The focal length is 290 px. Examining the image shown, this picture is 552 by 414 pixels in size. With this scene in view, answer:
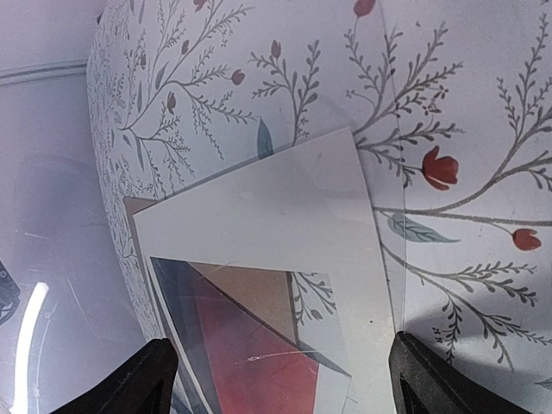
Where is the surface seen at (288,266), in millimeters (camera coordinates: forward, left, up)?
(131, -5, -27)

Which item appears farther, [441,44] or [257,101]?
[257,101]

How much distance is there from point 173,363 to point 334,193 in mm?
90

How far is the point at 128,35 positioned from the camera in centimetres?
23.7

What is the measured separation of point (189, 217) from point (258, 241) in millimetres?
72

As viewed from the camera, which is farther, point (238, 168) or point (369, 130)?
point (238, 168)

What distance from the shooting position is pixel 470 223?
2.72 inches

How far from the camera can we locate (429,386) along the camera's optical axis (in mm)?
66

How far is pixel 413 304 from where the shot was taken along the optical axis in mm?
88

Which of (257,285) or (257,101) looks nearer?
(257,101)

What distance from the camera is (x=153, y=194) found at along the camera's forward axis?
253 millimetres

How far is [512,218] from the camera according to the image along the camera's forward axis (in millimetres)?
60

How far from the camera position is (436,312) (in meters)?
0.081

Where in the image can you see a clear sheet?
[384, 225]

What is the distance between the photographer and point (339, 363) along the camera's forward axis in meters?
0.120

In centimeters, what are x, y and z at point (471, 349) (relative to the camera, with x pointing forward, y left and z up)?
(7.3, -6.3, -4.7)

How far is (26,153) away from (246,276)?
2.005ft

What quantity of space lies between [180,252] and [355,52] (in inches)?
7.48
